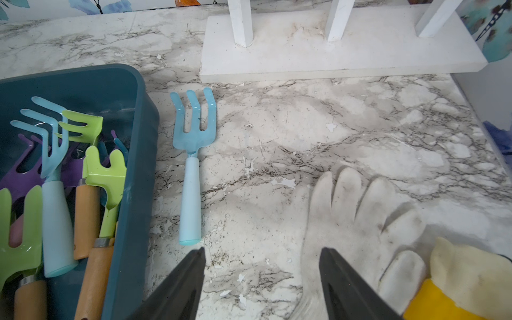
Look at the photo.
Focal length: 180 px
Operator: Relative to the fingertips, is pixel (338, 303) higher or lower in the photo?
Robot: In the photo, pixel (338, 303) appears lower than the fingertips.
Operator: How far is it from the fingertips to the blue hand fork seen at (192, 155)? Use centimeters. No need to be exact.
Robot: Roughly 18 cm.
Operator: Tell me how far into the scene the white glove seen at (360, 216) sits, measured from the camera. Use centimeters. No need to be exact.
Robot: Its depth is about 22 cm.
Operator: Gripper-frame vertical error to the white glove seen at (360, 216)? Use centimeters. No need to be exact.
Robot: It's 7 cm down.
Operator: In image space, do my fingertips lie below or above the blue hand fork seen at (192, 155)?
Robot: In the photo, the fingertips are below the blue hand fork seen at (192, 155).
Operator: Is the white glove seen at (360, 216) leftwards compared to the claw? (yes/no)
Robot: No
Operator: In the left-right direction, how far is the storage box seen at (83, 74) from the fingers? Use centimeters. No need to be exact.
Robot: Probably 24 cm left.
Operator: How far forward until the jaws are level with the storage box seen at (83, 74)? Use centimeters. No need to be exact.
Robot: The storage box seen at (83, 74): 20 cm.
